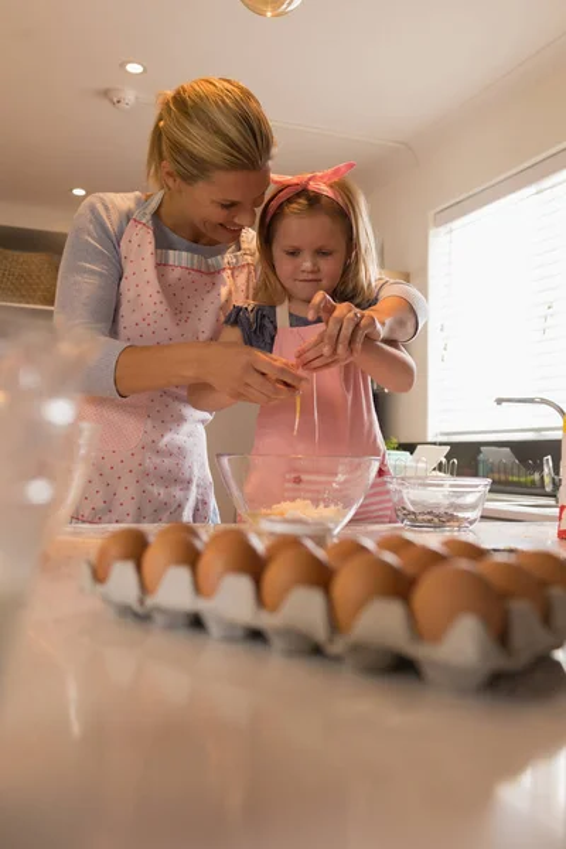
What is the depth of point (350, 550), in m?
0.41
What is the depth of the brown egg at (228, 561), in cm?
37.9
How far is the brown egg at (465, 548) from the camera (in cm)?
45.6
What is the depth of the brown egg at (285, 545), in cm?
38.5
